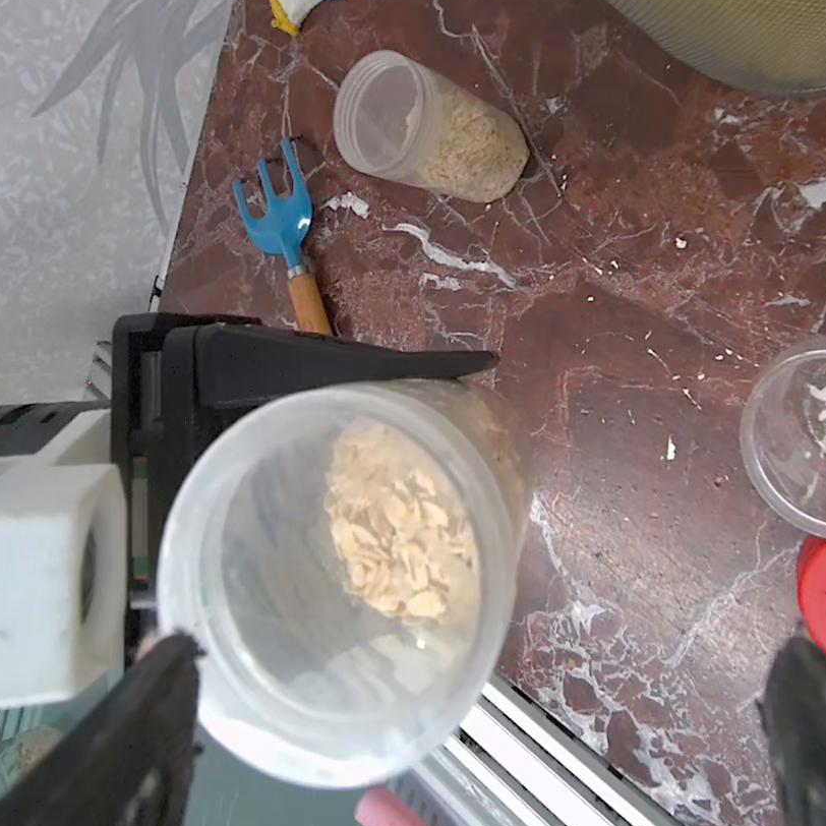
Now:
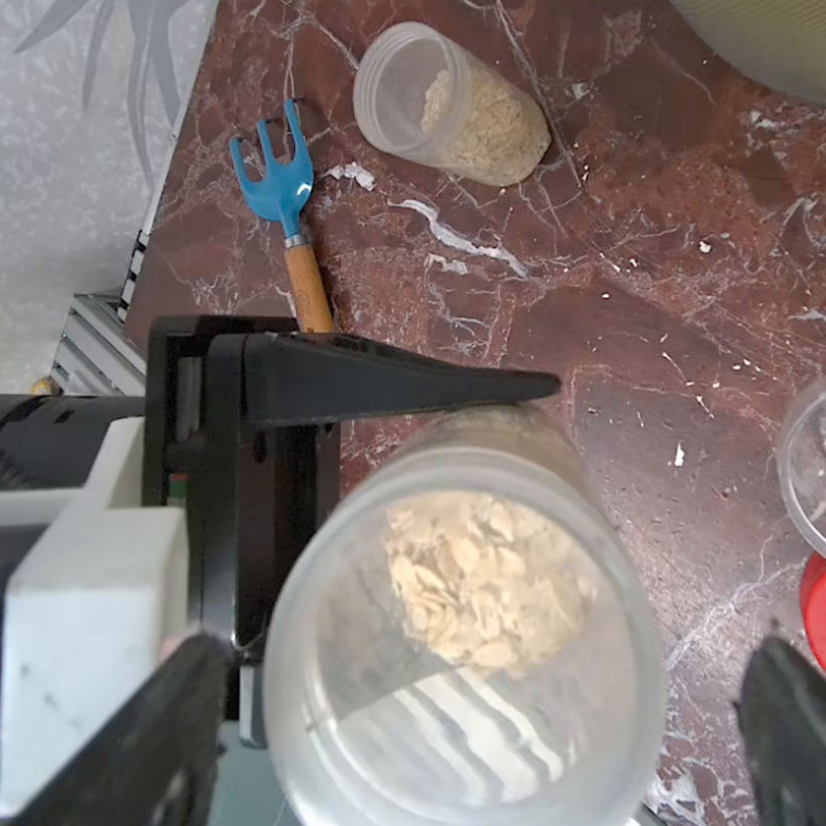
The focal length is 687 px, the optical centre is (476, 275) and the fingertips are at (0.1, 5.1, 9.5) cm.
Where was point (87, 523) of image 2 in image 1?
[29, 475]
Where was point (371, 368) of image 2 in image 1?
[311, 350]
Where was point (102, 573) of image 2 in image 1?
[27, 504]
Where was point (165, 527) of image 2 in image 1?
[93, 475]
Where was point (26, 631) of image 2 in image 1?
out of view
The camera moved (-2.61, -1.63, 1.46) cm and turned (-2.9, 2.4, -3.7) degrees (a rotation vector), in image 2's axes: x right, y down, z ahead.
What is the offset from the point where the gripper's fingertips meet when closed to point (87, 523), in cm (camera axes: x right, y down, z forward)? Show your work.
Match in image 1: (29, 475)
Lens distortion: small
With the camera's turn undone = (29, 475) rotated by (2.9, -2.4, 3.7) degrees = (-18, 413)
Parallax in y = 413 − 523 = -110 px
Pixels from centre = 413 − 275 = 138 px
Depth = (focal length × move down − pixels from centre × move ahead) / parallax = (687 × (-1.63) − 138 × 1.46) / (-110) = (-1119.81 − 201.48) / (-110) = -1321.29 / (-110) = 12.0 cm
Right of the camera ≈ -6.8 cm
Down from the camera ≈ 4.0 cm
From the fingertips = (right, down, depth) − fingertips = (-6.8, 4.0, 12.0) − (0.1, 5.1, 9.5) = (-6.9, -1.1, 2.5) cm
Between the fingers? no
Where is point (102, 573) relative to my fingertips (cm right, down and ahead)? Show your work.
Match in image 1: (27, 504)
Lens distortion: small
With the camera's turn undone = (27, 504) rotated by (2.9, -2.4, 3.7) degrees = (-21, 441)
Parallax in y = 441 − 573 = -132 px
Pixels from centre = 441 − 275 = 166 px
Depth = (focal length × move down − pixels from centre × move ahead) / parallax = (687 × (-1.63) − 166 × 1.46) / (-132) = (-1119.81 − 242.36) / (-132) = -1362.17 / (-132) = 10.3 cm
Right of the camera ≈ -5.6 cm
Down from the camera ≈ 4.2 cm
From the fingertips = (right, down, depth) − fingertips = (-5.6, 4.2, 10.3) − (0.1, 5.1, 9.5) = (-5.7, -0.9, 0.8) cm
Between the fingers? no
